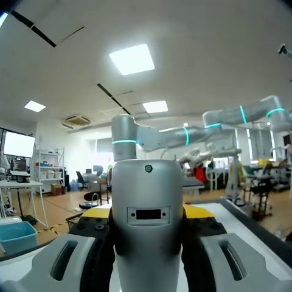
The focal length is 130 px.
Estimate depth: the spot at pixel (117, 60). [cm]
About 165.0 cm from the camera.

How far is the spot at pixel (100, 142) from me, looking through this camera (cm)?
The spot at pixel (100, 142) sits about 562.3 cm away.

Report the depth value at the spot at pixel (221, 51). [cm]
It's roughly 135.5 cm from the lens.

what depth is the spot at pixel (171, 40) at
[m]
It's about 1.339 m away.

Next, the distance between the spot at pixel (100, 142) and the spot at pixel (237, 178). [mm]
Estimated: 5346 mm.

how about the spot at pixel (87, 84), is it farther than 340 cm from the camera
No

